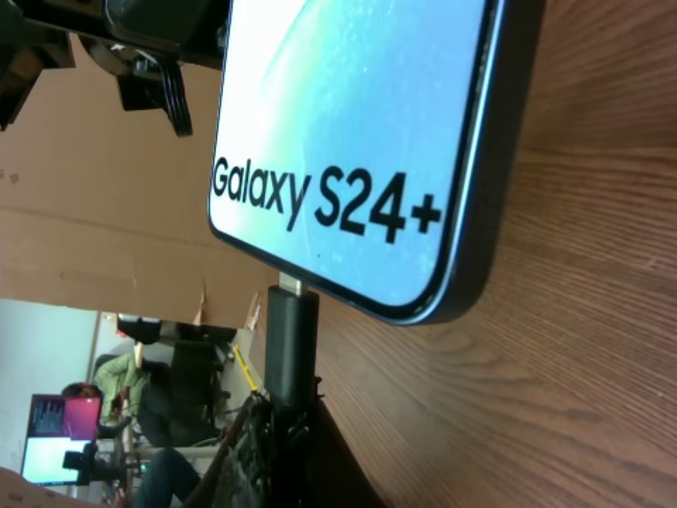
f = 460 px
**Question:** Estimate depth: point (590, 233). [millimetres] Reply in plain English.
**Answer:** Point (590, 233) lies at roughly 320 millimetres from the camera.

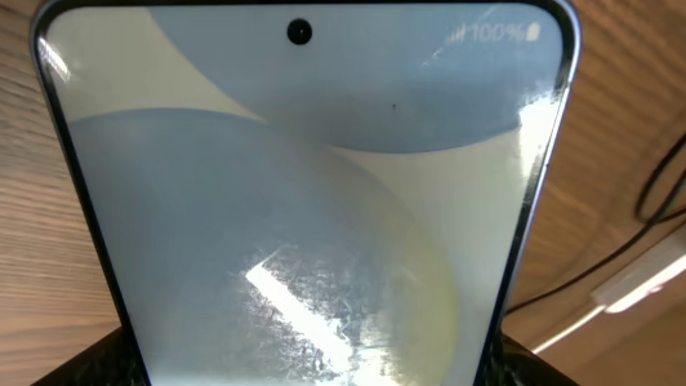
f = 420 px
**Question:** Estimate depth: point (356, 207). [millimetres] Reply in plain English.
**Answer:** Point (356, 207) lies at roughly 68 millimetres from the camera.

